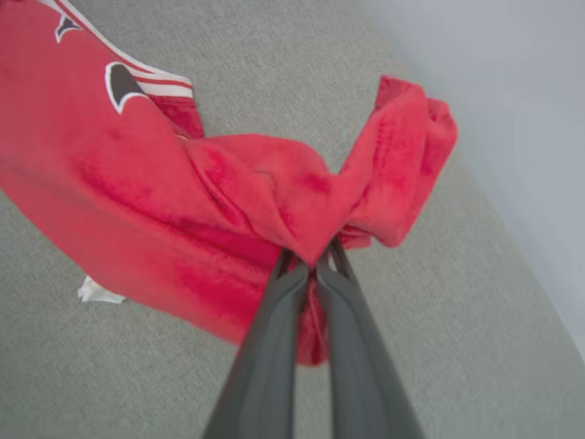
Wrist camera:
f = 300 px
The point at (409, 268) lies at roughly 280 mm from the camera.
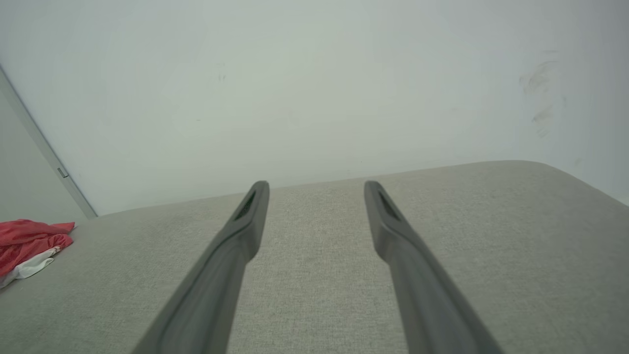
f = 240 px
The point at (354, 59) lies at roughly 554 mm from the camera.
